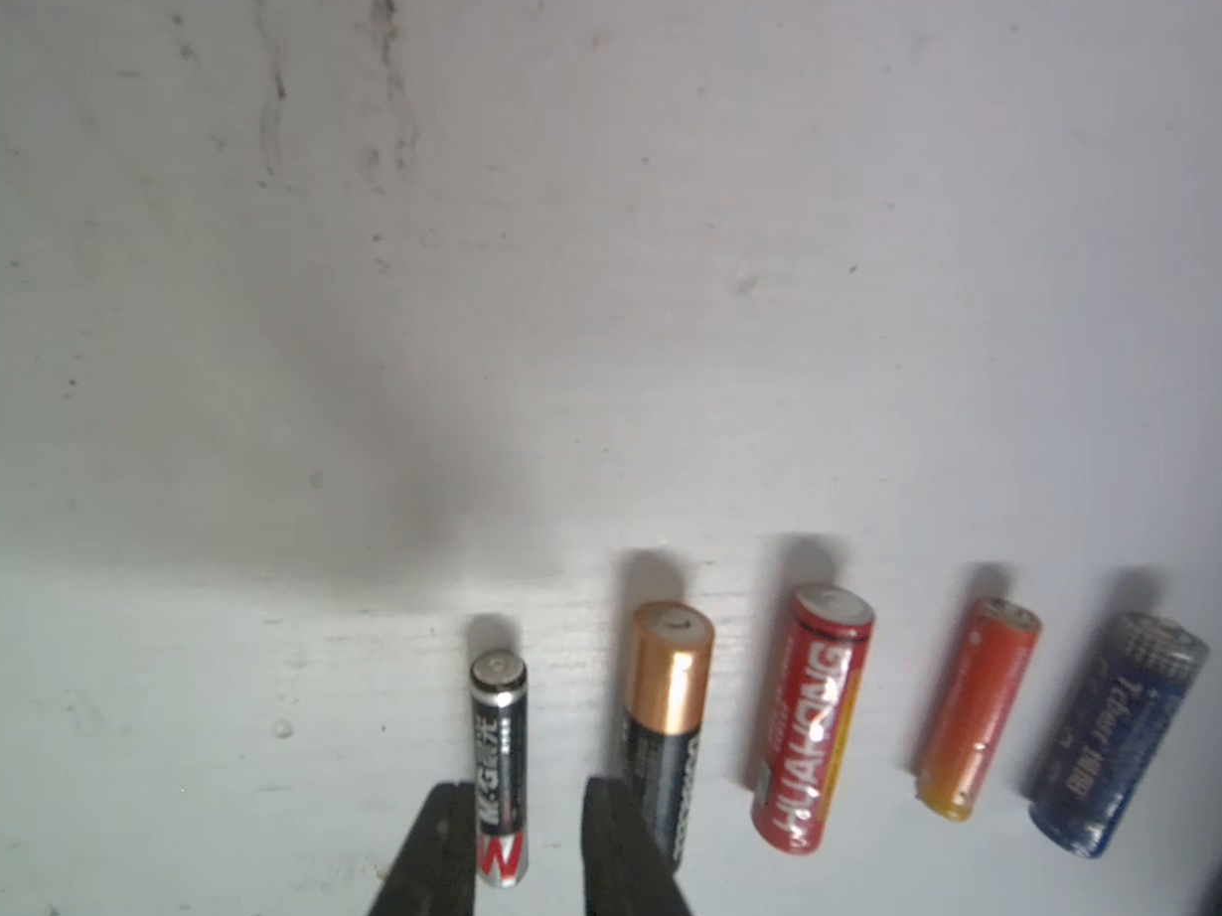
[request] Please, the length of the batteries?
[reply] 1.9 in
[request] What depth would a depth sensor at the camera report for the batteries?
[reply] 4.6 in
